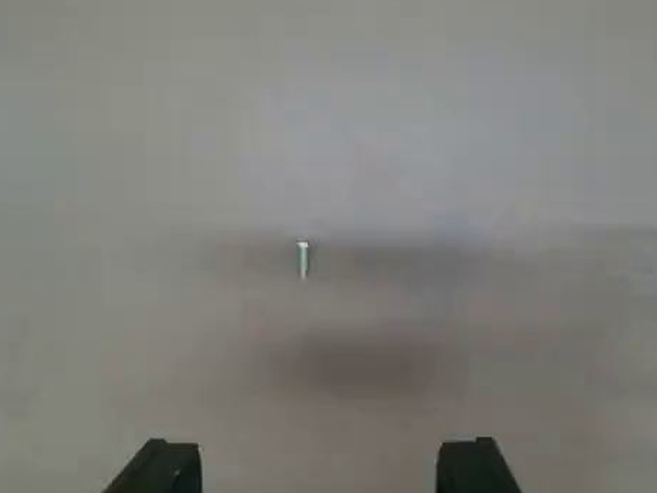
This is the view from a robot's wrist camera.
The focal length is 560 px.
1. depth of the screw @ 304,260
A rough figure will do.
0.42 meters
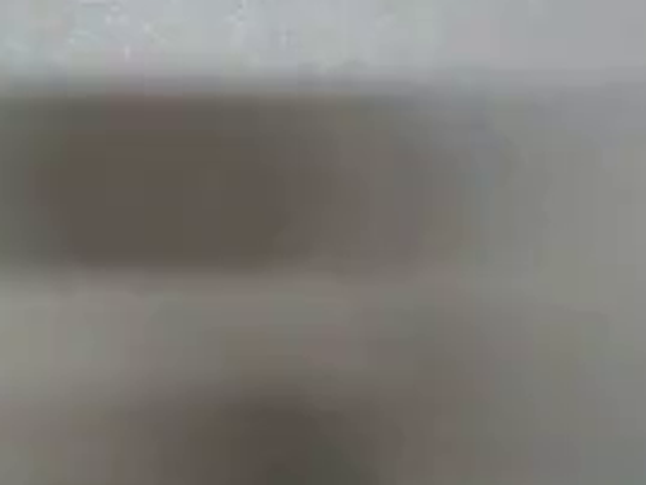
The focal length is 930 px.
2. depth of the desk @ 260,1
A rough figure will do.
0.15 meters
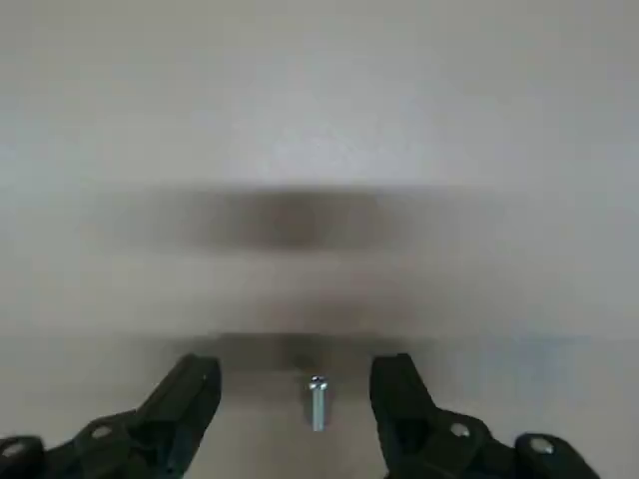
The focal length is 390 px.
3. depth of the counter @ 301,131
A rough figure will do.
0.18 meters
